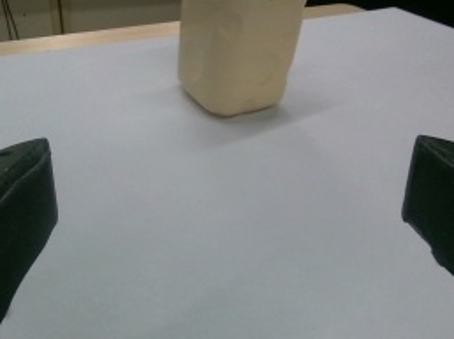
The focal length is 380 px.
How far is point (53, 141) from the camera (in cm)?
28.1
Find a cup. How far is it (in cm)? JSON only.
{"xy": [241, 37], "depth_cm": 28.0}
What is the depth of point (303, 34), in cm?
52.2
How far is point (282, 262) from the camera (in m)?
0.208
